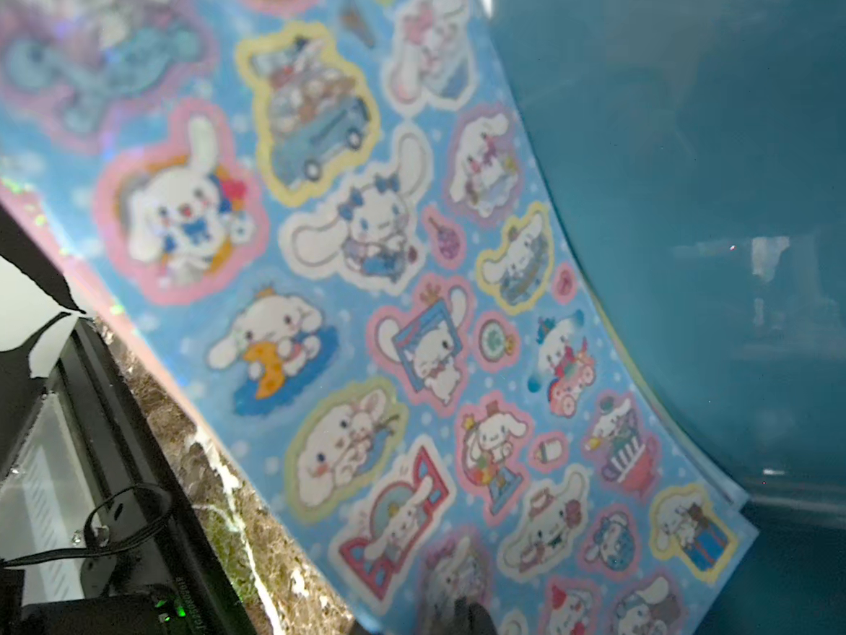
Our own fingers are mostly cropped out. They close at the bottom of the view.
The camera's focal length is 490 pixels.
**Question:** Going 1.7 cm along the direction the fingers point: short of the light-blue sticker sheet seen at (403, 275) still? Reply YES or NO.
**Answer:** YES

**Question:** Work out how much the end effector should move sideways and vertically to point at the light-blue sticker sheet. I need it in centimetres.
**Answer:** left by 0.3 cm, up by 5.7 cm

